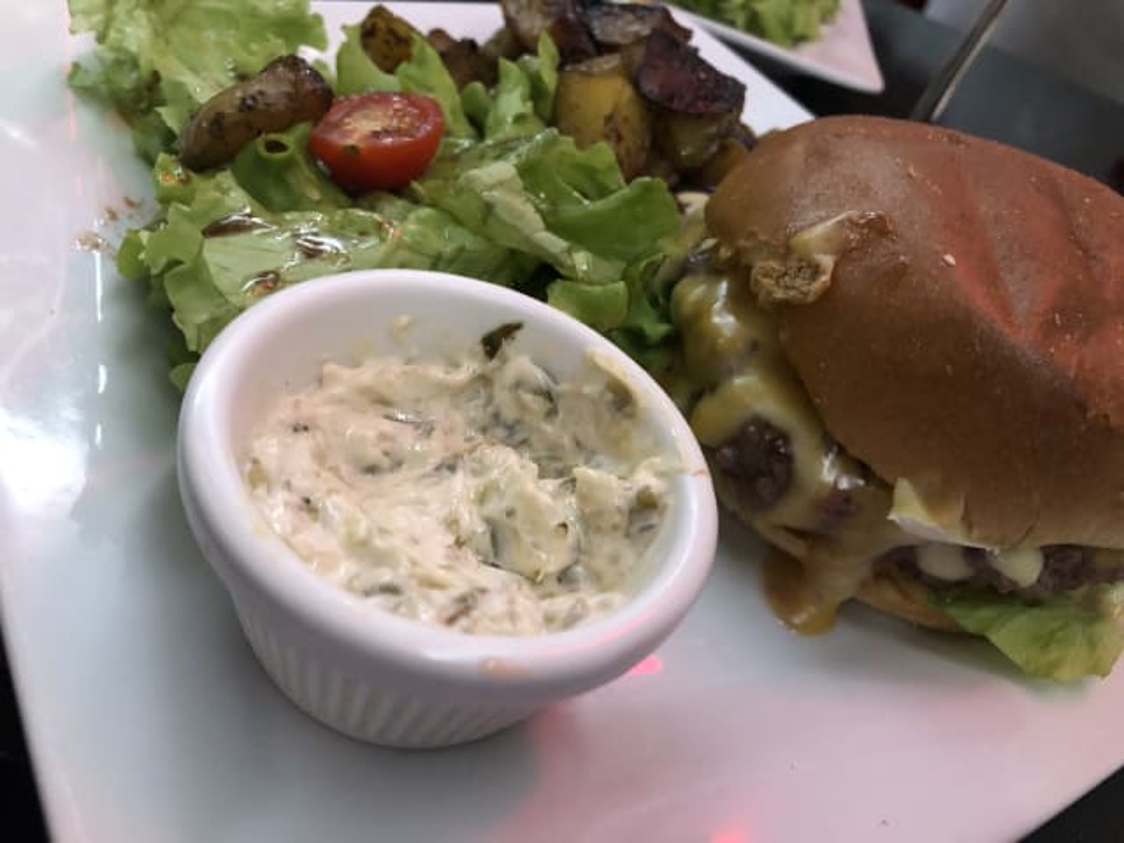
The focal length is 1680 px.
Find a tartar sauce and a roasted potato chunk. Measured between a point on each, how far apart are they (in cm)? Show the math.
Tartar sauce: pixel (466, 489), depth ≈ 26.4 cm
Roasted potato chunk: pixel (253, 111), depth ≈ 32.1 cm
Gap in the image plane ≈ 8.3 cm
Depth gap = 32.1 − 26.4 = 5.7 cm
Total distance = √(gap in the image plane² + depth gap²) = √(8.3² + 5.7²) = 10.1 cm
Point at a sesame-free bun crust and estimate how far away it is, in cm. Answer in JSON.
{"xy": [954, 322], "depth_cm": 29.8}
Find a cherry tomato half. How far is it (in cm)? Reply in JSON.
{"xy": [378, 139], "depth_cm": 32.7}
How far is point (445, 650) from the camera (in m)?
0.235
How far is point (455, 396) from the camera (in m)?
0.280
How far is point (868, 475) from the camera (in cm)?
30.8
